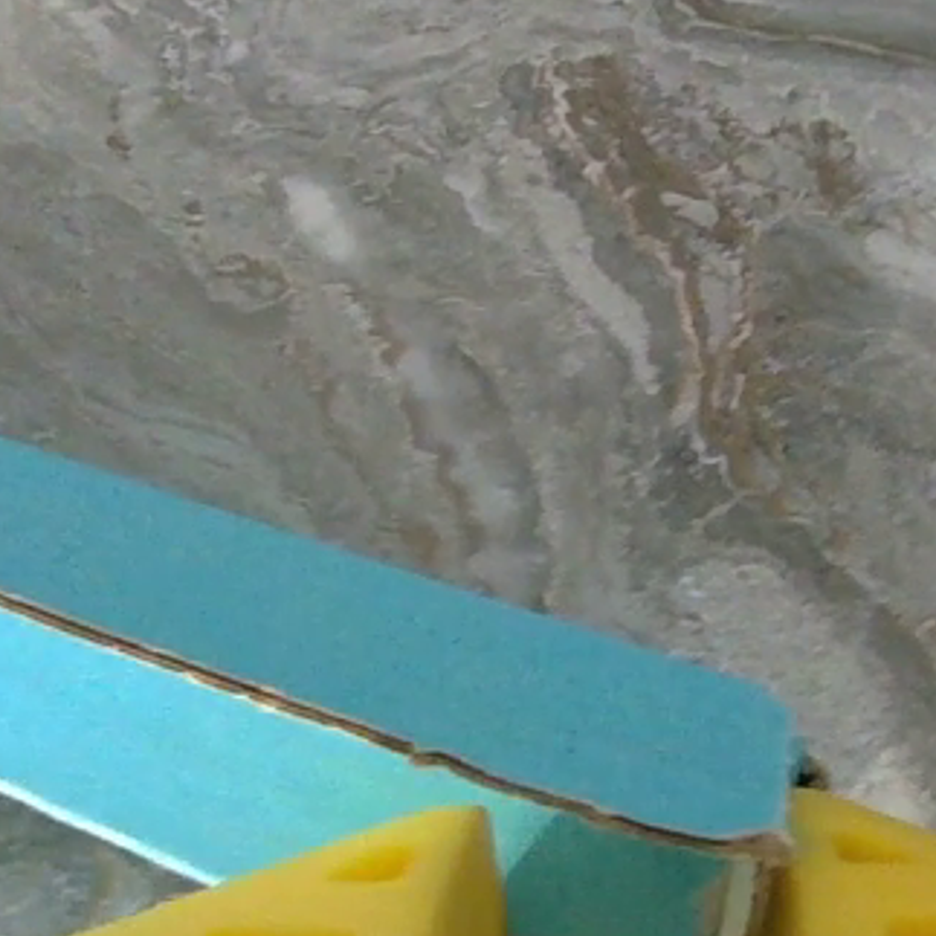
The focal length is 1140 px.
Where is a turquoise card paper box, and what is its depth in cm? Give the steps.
Pixel: (224, 691)
Edge pixels: (151, 855), (261, 525)
Apparent size = √((261 − 151)² + (855 − 525)²) = 348 px
True size ≈ 3.0 cm
Depth = focal length × true size / apparent size = 1140 × 3.0 / 348 = 9.8 cm
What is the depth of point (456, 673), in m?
0.09
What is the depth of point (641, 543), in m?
0.25
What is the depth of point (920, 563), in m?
0.25
